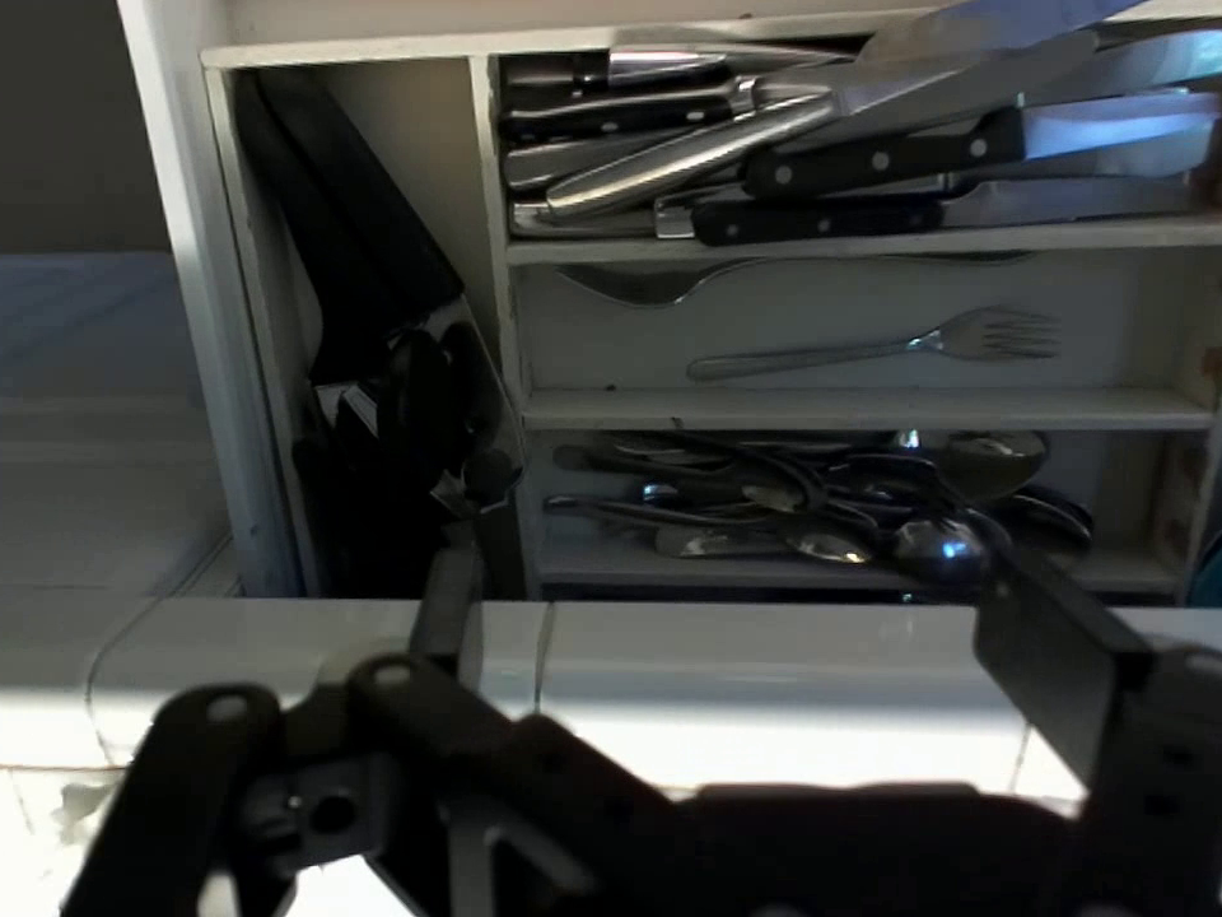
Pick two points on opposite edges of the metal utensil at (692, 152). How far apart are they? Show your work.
Actual span: about 15.8 cm
Edge pixels: (552, 209), (915, 62)
Span in the image = sqrt((915 - 552)^2 + (209 - 62)^2) = 392 px
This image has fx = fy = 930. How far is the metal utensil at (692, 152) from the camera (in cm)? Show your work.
Depth = focal length * actual span / span in the image = 930 * 15.8 / 392 = 37.5 cm
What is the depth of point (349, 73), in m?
0.40
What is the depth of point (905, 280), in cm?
42.0
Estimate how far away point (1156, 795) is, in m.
0.09
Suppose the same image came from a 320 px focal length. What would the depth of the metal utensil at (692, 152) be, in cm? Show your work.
Depth = focal length * actual span / span in the image = 320 * 15.8 / 392 = 12.9 cm
